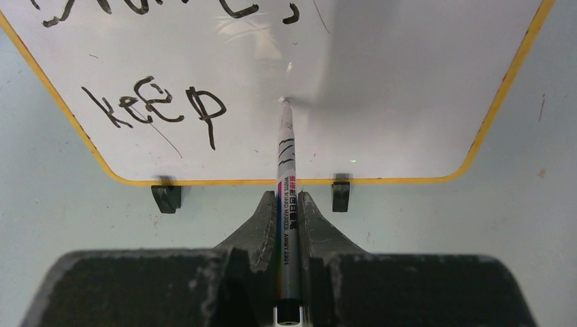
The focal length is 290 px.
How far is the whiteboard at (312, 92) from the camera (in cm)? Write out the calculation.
Physical span ≈ 28.1 cm
Edge pixels: (52, 92), (505, 92)
Apparent span = 505 - 52 = 453 px
Depth = focal length · physical span / apparent span = 290 · 28.1 / 453 = 18.0 cm
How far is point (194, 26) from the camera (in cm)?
15.2
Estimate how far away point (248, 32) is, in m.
0.153
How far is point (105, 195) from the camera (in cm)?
27.8
